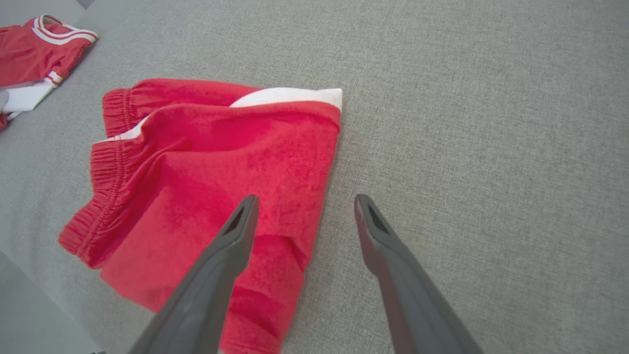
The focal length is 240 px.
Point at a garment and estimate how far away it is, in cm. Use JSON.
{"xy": [213, 143], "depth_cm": 15.5}
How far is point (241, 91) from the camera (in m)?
0.16
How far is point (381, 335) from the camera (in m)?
0.13
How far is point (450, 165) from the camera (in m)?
0.14
